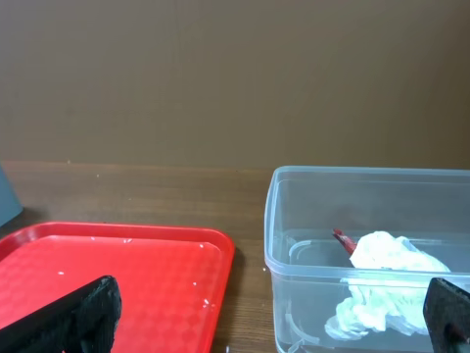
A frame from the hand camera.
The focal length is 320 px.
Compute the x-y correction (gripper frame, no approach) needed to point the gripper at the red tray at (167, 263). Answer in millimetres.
left 127 mm; down 183 mm

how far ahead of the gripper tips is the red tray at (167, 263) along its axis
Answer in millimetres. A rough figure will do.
231 mm

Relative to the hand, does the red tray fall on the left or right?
left

